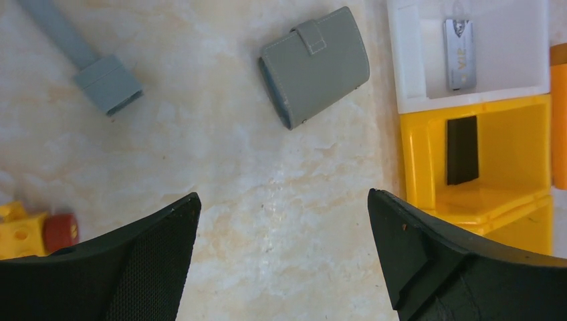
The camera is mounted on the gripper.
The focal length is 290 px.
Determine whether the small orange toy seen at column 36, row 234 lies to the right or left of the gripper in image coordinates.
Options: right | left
left
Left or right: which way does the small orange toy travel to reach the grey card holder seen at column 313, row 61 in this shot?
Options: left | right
right
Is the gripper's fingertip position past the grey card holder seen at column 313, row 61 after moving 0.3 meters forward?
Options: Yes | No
Yes
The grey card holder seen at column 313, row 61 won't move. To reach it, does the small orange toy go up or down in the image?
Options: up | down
up
